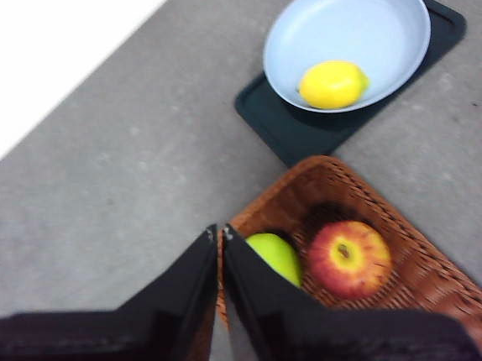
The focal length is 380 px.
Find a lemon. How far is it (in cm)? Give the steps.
Position in the image: (332, 84)
Endpoints: (299, 84), (367, 84)
Span in pixels = 367 − 299 = 68 px
Physical span ≈ 7.9 cm
Distance from the camera = focal length × physical span ÷ span in pixels = 380 × 7.9 ÷ 68 = 44.1 cm
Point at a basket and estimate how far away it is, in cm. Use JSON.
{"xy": [320, 192], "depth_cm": 43.2}
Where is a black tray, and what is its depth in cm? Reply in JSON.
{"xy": [298, 133], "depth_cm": 50.1}
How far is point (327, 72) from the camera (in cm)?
45.1
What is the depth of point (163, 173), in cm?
57.9
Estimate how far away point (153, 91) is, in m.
0.656
